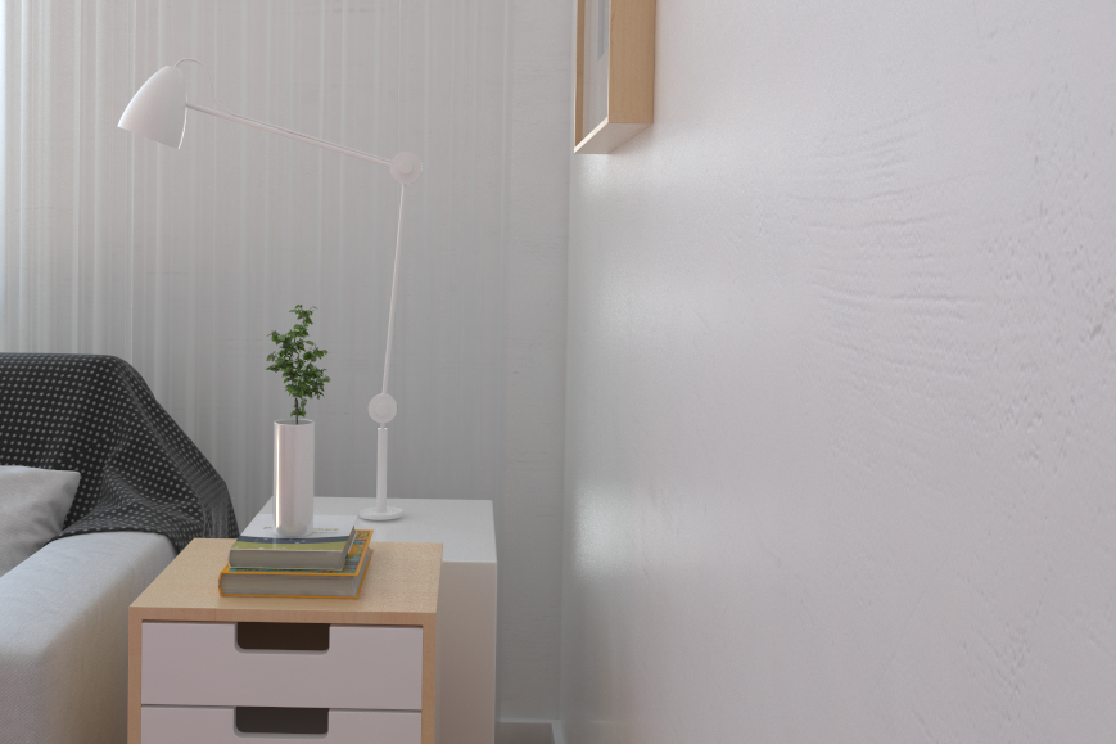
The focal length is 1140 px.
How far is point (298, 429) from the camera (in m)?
1.375
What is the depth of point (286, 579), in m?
1.423
